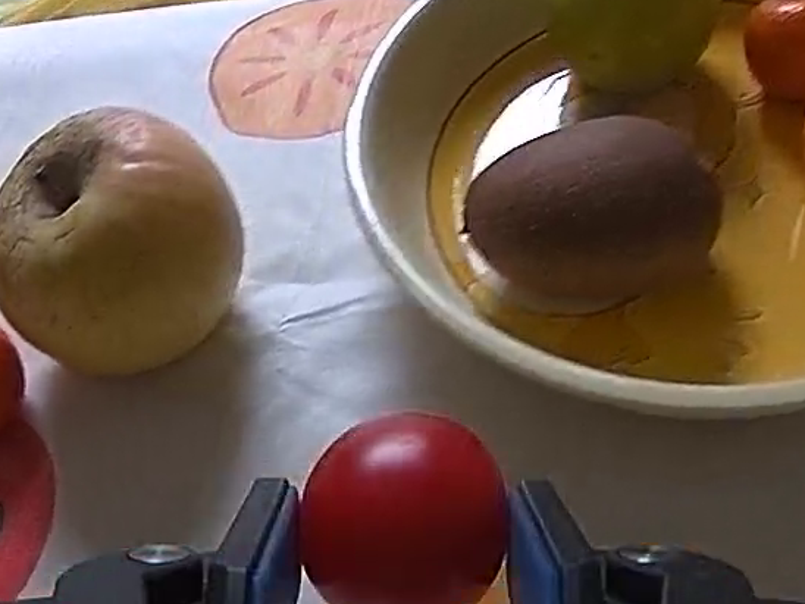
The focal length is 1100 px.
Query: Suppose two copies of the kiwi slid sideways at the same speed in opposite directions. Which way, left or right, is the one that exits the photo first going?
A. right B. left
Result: A. right
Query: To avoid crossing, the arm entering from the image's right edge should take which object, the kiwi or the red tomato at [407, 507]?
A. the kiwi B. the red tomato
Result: A. the kiwi
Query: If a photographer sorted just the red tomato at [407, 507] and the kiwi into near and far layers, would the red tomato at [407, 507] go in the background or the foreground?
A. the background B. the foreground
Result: B. the foreground
